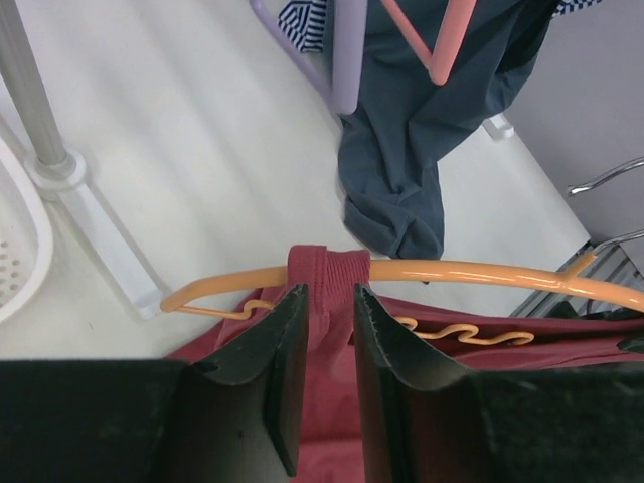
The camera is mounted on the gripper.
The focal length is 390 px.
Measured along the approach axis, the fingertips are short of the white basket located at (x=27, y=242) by 168 mm.
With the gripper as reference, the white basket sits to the left.
